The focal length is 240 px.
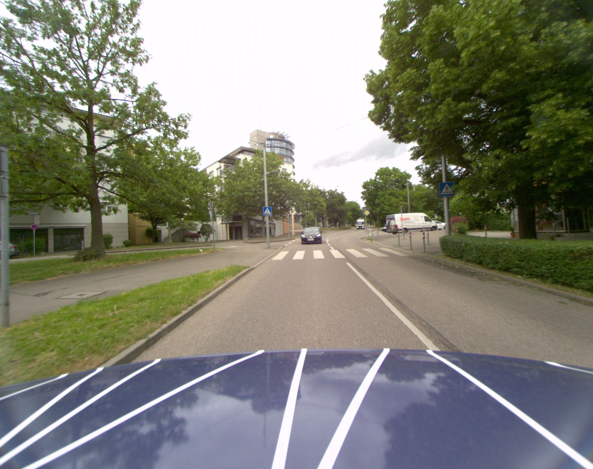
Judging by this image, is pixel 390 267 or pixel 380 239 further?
pixel 380 239

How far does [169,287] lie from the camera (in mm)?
6391

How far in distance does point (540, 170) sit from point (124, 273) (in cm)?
1345

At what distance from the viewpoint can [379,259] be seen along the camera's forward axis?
1092 centimetres

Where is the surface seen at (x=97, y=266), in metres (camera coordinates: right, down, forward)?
(-8.00, 1.28, 10.19)

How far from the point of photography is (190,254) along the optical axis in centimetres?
1413

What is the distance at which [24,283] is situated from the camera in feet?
26.0

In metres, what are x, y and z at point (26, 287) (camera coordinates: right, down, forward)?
(-8.12, 1.59, 7.72)

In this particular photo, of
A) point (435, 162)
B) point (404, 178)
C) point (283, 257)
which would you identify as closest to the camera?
point (435, 162)

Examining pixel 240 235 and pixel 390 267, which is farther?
pixel 240 235

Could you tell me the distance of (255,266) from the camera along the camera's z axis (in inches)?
408

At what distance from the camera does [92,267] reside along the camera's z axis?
10056 mm

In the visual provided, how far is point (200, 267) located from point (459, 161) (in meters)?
10.6

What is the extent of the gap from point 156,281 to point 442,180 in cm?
1175

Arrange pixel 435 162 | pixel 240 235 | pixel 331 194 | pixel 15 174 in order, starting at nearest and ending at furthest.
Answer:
pixel 15 174 → pixel 435 162 → pixel 240 235 → pixel 331 194

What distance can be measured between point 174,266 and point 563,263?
39.6 ft

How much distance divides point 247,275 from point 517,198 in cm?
844

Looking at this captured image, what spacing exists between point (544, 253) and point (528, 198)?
194 cm

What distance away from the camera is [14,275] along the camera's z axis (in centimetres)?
886

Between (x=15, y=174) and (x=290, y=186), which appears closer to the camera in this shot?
(x=15, y=174)

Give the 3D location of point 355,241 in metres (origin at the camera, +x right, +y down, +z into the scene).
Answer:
(5.63, 0.60, 22.89)

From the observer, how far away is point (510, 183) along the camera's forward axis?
21.6 ft

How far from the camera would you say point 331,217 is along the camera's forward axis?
244ft
